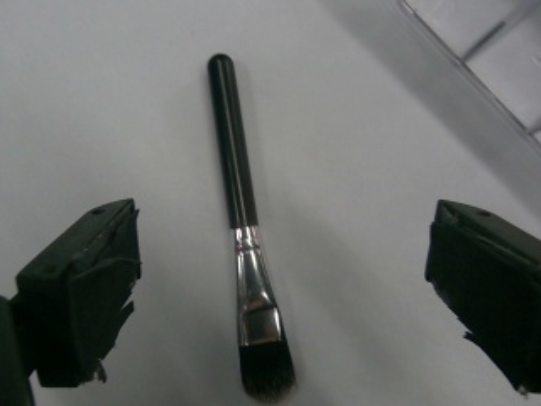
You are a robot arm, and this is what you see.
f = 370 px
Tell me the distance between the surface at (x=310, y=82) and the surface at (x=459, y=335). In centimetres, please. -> Approx. 12.2 centimetres.
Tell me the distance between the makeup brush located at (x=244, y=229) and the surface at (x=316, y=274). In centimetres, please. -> Approx. 3.5 centimetres.
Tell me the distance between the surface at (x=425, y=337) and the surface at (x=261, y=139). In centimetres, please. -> Approx. 10.5 centimetres.
